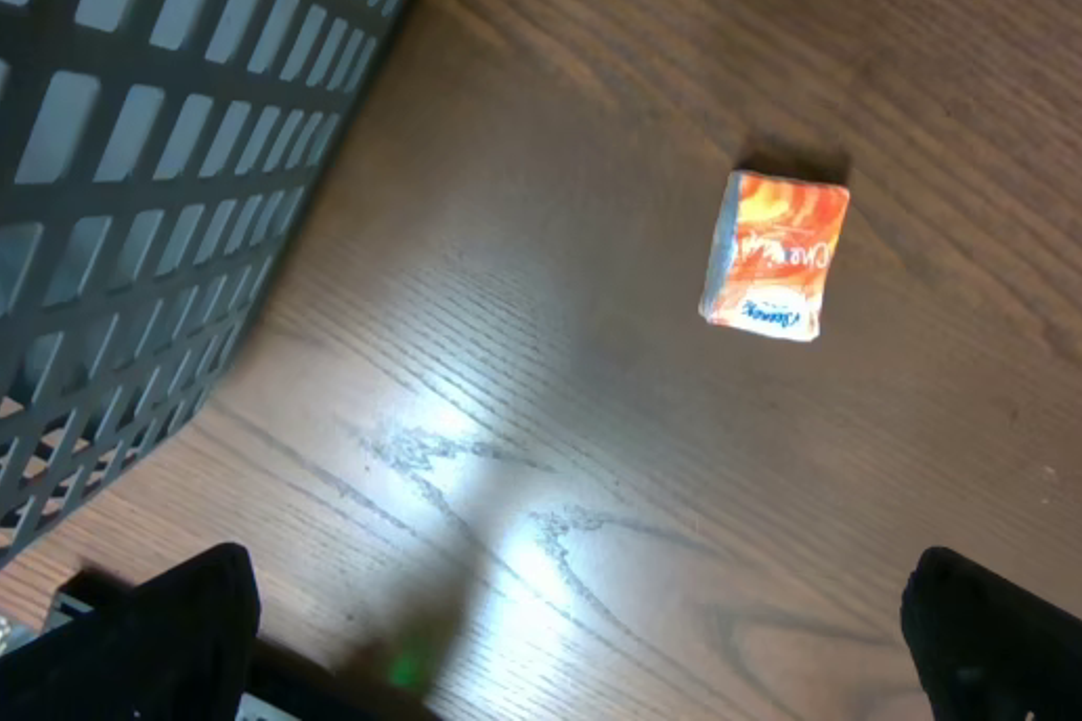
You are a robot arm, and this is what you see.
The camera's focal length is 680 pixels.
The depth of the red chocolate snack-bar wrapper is 31.6 centimeters.
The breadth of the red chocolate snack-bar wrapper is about 5.6 centimeters.
